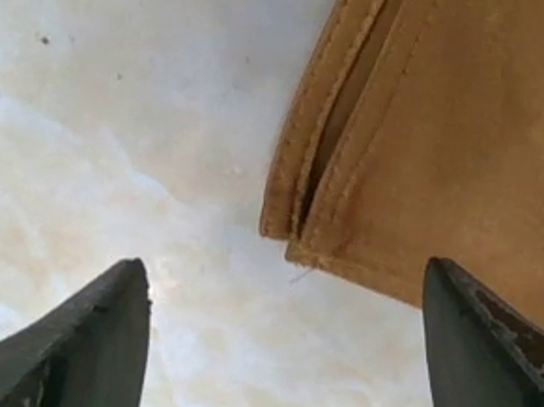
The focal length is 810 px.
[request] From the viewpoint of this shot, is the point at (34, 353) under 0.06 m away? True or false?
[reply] False
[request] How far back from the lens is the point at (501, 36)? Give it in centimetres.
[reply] The point at (501, 36) sits about 14.5 cm away.
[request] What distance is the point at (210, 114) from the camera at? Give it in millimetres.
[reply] Maybe 164 mm.
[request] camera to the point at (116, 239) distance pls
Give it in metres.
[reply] About 0.185 m from the camera.
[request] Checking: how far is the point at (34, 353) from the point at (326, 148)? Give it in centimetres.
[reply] Close to 8.1 cm.
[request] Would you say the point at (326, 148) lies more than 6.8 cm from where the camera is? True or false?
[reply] True
